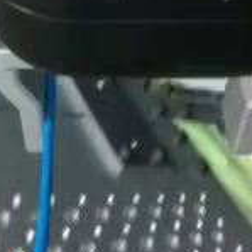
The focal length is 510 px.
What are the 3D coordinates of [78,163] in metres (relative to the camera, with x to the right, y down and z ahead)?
(-0.027, 0.021, 0.295)

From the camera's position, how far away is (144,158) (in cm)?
32.9

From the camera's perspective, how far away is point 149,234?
28.2 centimetres

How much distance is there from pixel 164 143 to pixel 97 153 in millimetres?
68

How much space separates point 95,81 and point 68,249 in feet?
0.514

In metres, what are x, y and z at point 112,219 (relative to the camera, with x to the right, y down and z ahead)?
(-0.007, 0.049, 0.274)

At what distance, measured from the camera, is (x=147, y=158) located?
1.087 ft

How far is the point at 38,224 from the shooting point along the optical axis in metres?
0.238

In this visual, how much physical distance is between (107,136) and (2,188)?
93 mm

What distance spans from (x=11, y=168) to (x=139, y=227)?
0.252ft

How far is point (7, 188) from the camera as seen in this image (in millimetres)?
249

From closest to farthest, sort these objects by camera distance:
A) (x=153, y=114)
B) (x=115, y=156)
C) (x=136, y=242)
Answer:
(x=136, y=242) → (x=115, y=156) → (x=153, y=114)

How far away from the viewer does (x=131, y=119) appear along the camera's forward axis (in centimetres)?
36.1

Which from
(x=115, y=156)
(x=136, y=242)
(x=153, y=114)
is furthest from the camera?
(x=153, y=114)

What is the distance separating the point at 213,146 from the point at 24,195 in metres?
0.187

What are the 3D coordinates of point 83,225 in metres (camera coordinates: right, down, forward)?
(-0.021, 0.050, 0.259)

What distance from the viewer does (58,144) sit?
0.299 meters

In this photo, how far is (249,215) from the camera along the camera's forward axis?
353 mm

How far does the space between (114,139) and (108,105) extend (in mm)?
38

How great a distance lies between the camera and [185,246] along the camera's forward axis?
291mm

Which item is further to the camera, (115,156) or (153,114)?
(153,114)

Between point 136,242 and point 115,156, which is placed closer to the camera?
point 136,242
